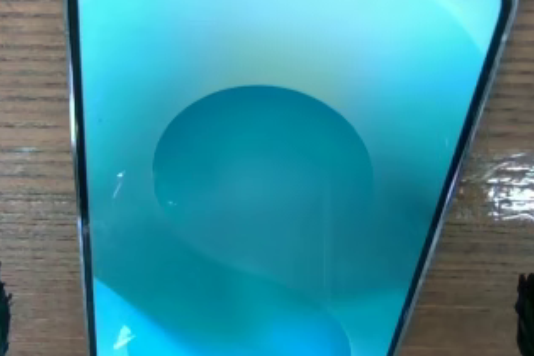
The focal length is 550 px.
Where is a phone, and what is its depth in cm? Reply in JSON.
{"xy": [285, 46], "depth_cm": 9.2}
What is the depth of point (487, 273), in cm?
12.3
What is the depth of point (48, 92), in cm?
10.4
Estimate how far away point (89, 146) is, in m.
0.10
